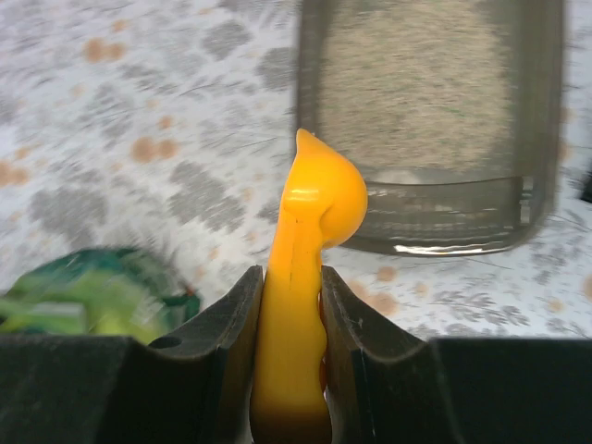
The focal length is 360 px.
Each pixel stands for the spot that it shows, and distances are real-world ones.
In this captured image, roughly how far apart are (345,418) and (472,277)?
409mm

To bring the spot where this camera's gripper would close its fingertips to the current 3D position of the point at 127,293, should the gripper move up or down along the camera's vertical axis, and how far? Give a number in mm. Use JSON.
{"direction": "down", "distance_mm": 55}

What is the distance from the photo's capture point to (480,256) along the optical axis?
42.6cm

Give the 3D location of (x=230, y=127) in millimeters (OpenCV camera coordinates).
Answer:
(-91, -137, 503)

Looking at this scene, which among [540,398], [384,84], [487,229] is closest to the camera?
[540,398]

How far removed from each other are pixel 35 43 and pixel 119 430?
2.481 feet

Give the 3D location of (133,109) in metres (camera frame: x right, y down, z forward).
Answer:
(-0.244, -0.175, 0.541)

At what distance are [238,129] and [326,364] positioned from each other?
43.8cm

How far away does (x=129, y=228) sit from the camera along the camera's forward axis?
0.546 meters

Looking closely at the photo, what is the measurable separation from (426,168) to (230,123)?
267 millimetres

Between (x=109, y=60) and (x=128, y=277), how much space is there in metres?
0.352

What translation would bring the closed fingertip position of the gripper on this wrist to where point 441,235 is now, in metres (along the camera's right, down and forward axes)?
(0.146, -0.010, 0.213)

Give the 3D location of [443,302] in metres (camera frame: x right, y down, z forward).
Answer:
(0.178, 0.093, 0.437)

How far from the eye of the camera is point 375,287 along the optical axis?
0.457 metres

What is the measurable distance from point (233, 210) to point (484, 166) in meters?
0.320

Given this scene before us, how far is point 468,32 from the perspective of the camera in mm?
420

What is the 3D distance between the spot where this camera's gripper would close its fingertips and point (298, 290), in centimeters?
2.1

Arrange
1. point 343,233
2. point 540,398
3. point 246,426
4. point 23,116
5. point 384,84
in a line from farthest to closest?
point 23,116 > point 384,84 > point 343,233 > point 246,426 > point 540,398

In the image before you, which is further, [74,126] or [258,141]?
[74,126]

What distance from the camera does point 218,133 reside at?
1.664 ft

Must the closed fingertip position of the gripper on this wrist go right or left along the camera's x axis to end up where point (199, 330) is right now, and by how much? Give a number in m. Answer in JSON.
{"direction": "left", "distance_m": 0.020}

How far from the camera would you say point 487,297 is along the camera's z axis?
42.5cm

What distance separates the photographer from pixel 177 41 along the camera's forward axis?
0.522 m

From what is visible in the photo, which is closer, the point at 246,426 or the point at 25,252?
the point at 246,426

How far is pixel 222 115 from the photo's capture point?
0.505 m

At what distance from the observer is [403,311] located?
44.9cm

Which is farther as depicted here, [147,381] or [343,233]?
[343,233]
